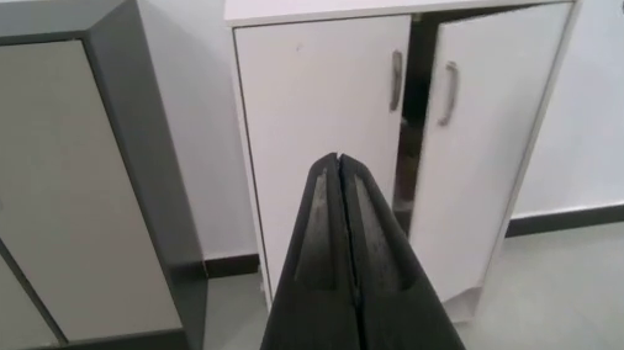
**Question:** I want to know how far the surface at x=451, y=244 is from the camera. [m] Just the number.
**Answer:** 0.803

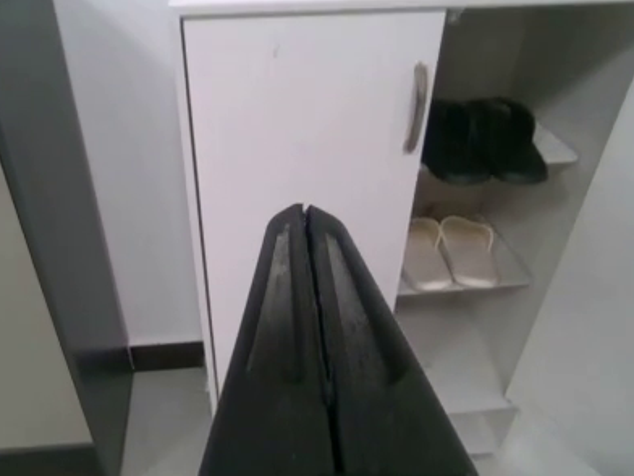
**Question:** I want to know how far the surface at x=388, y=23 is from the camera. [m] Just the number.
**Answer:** 0.482

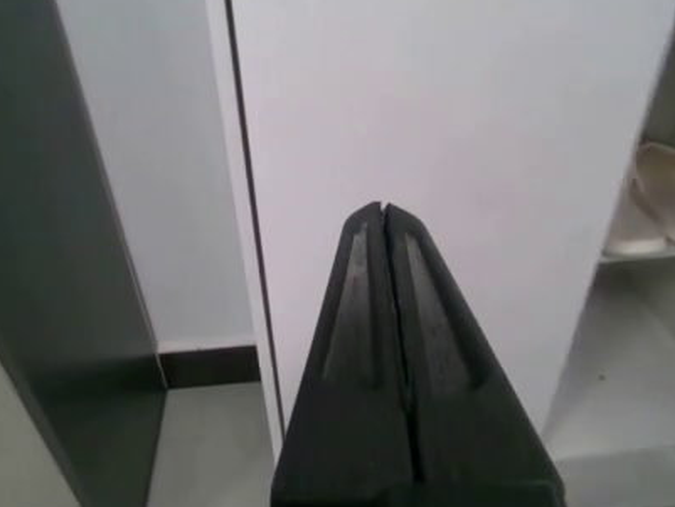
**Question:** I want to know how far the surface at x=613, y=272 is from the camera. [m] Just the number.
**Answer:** 0.730

